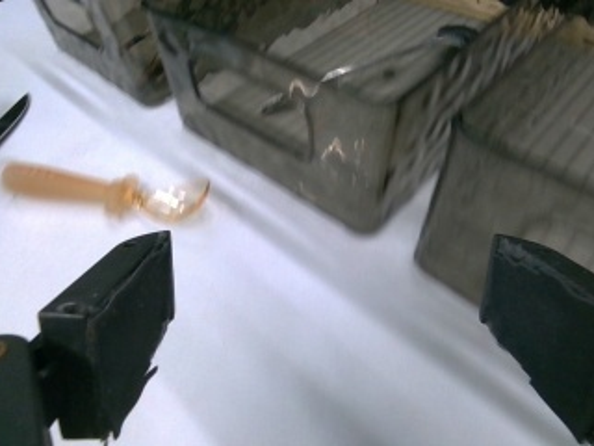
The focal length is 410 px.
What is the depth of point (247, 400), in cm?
15.2
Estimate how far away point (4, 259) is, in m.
0.204
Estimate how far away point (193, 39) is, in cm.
19.1
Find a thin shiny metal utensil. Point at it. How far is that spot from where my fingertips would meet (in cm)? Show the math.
Where the fingertips would meet: pixel (319, 246), depth: about 11.2 cm
Thin shiny metal utensil: pixel (171, 203), depth: about 21.9 cm
Forward = object depth - fingertip depth = 21.9 - 11.2 = 10.7 cm
Right of the fingertips: about -7.2 cm
Down from the fingertips: about -1.7 cm
Distance = sqrt(forward^2 + right^2 + down^2) = sqrt(10.7^2 + (-7.2)^2 + (-1.7)^2) = 13.0 cm
